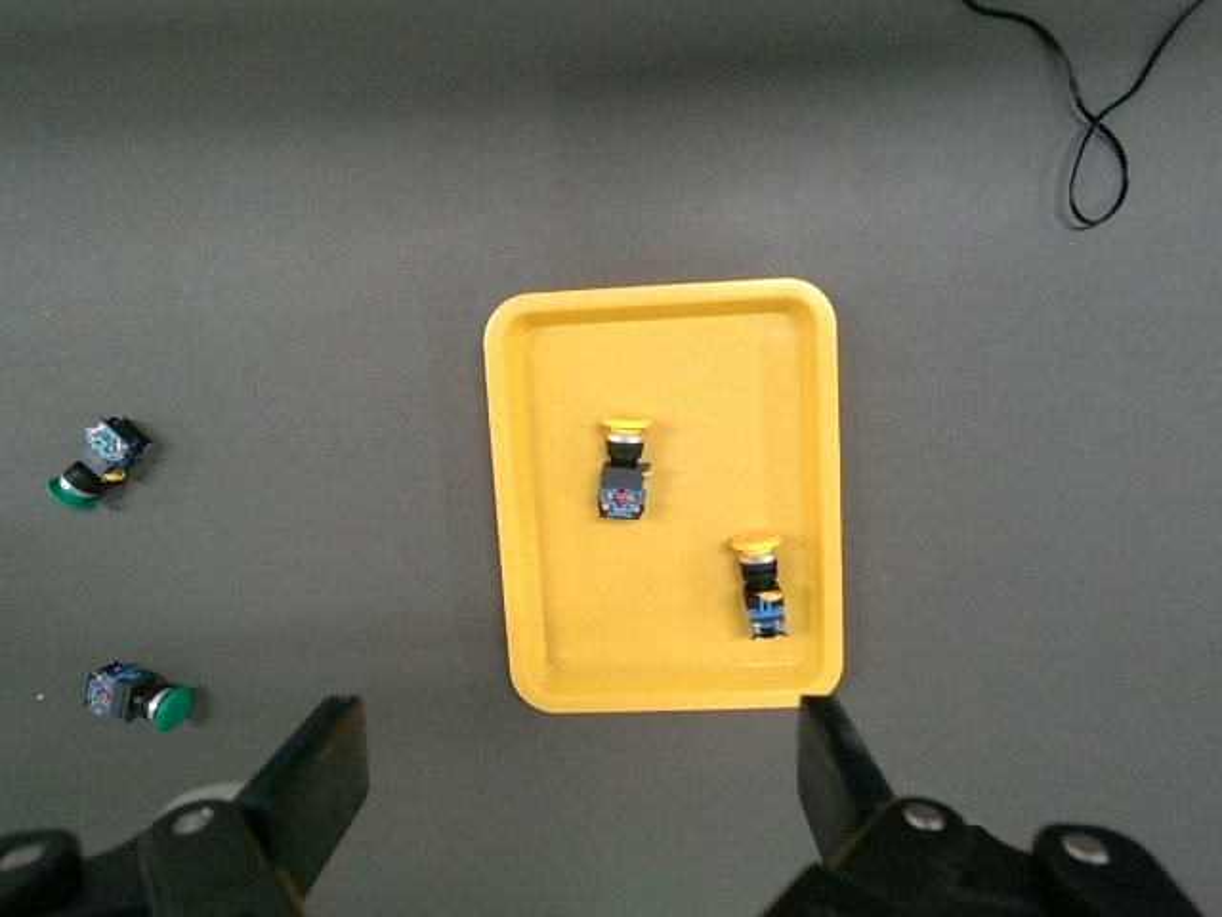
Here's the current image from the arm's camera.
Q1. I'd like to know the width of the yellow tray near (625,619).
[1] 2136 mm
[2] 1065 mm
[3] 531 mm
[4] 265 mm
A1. 4

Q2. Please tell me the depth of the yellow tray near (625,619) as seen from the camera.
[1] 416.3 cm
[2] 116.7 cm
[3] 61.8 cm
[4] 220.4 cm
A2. 3

